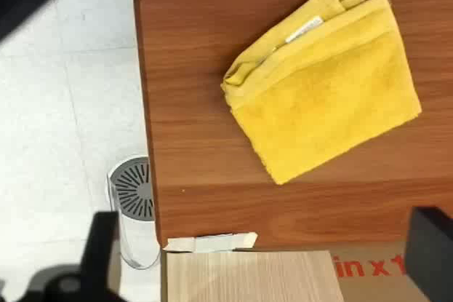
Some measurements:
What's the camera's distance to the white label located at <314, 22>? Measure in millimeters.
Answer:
Approx. 530 millimeters.
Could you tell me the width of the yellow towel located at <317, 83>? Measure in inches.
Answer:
Approx. 7.2 inches.
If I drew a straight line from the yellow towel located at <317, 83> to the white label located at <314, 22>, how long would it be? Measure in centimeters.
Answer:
Approx. 6.4 centimeters.
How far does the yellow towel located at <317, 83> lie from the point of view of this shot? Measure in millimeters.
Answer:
Approx. 559 millimeters.
